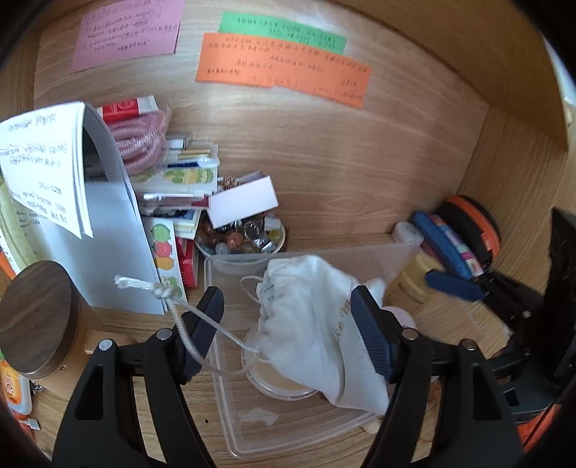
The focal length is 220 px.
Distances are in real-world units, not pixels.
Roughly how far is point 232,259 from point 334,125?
209 millimetres

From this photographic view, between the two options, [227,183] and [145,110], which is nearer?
[145,110]

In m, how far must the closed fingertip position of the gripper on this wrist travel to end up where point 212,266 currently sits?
0.085

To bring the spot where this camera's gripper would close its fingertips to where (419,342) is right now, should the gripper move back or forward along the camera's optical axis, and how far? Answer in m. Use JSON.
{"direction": "back", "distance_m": 0.065}

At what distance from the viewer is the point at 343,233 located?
0.380m

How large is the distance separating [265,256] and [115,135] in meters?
0.177

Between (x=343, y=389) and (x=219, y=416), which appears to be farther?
(x=219, y=416)

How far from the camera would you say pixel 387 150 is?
11.80 inches

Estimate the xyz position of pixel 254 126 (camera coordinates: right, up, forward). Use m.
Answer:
(-0.040, 0.126, 0.238)

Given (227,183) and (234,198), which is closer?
(234,198)

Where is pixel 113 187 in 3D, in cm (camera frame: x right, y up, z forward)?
(-11.4, 3.0, 10.9)

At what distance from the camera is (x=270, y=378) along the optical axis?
0.398ft

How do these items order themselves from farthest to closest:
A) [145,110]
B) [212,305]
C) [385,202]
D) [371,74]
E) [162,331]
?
[385,202]
[371,74]
[145,110]
[212,305]
[162,331]

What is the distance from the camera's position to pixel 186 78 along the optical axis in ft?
0.583

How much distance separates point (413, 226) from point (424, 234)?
0.110 feet

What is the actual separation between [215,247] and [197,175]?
8.0 centimetres

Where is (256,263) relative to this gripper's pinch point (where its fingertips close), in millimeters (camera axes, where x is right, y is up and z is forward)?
(-31, 5, 79)

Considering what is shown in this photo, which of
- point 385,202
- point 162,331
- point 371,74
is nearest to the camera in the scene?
point 162,331

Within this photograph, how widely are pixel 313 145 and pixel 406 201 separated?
224 millimetres

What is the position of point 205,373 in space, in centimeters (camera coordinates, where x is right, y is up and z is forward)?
(-7.7, -12.9, 16.4)

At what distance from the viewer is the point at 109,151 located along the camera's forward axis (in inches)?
3.48

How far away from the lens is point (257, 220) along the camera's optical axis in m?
0.256

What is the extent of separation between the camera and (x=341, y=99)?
9.31 inches

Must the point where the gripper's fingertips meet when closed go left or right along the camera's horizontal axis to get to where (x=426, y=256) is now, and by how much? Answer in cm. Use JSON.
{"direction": "right", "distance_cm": 13.7}

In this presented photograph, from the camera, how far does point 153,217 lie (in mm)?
157

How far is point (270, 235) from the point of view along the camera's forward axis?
0.253m

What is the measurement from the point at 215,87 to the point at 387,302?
0.305 meters
